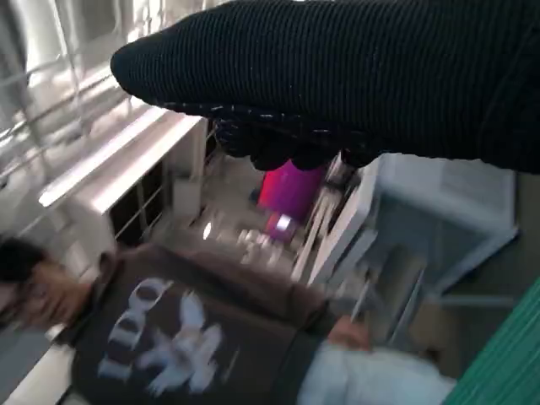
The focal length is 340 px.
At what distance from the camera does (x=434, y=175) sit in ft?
5.91

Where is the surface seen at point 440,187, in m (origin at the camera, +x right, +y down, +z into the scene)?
(0.885, -0.070, 1.742)

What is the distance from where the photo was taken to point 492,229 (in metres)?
1.62

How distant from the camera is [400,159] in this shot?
1838 millimetres

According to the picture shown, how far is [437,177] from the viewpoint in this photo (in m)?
1.79

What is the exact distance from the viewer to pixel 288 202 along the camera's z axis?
7.075ft

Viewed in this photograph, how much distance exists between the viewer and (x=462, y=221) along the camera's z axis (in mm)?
1654

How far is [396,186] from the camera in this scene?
1694 mm

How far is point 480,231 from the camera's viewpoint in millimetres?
1652

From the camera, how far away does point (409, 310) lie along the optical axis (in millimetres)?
1341

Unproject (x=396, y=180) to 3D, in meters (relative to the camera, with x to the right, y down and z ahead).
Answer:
(0.651, -0.103, 1.723)
